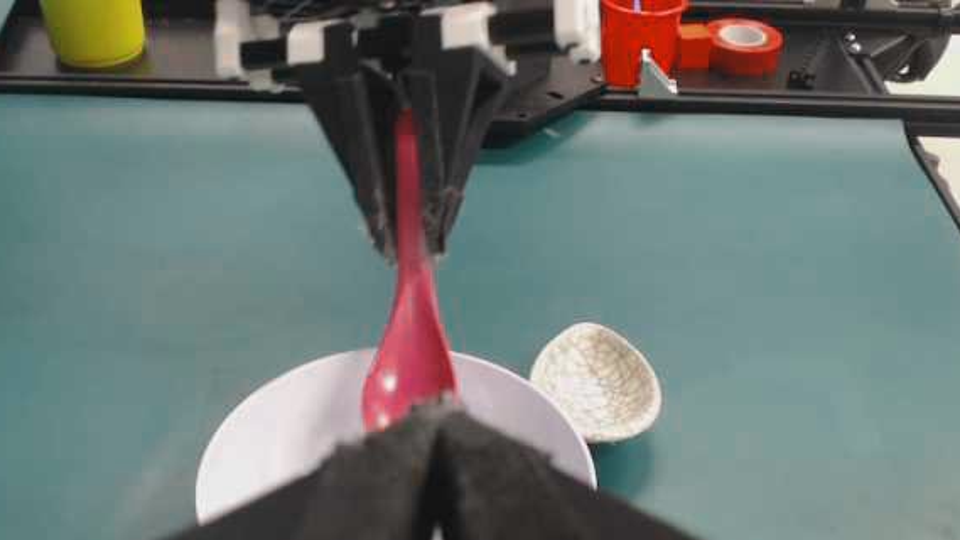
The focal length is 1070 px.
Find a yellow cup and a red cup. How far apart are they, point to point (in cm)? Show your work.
Yellow cup: pixel (93, 27), depth ≈ 78.2 cm
Red cup: pixel (641, 34), depth ≈ 77.9 cm
Gap in the image plane ≈ 40.0 cm
Depth gap = 78.2 - 77.9 = 0.3 cm
Distance = √(gap in the image plane² + depth gap²) = √(40.0² + 0.3²) = 40.0 cm
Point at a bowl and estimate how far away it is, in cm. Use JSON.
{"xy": [279, 464], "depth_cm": 46.3}
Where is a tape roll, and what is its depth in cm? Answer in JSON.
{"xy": [743, 37], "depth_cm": 83.7}
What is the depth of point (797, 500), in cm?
49.2
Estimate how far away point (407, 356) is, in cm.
35.4
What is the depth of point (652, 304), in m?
0.60
